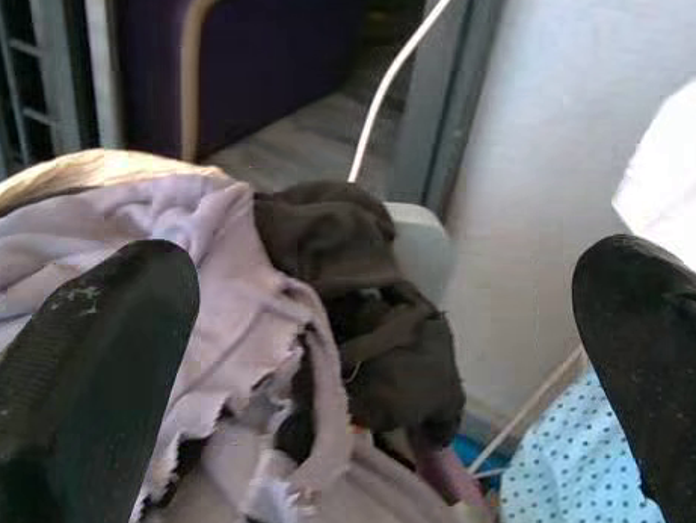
Estimate the camera's range to point x=46, y=265. 28.2 centimetres
Taking point x=233, y=498 as the closer one, how much farther is point x=33, y=256? 5.1 centimetres
Is distance camera to point x=126, y=191 smaller than 25 centimetres? nope
For point x=55, y=144 and point x=198, y=446, whose distance to the camera is larger? point x=55, y=144
Range to point x=207, y=389? 25.4 centimetres
Distance of point x=233, y=498 relative to point x=33, y=256? 14.6 centimetres
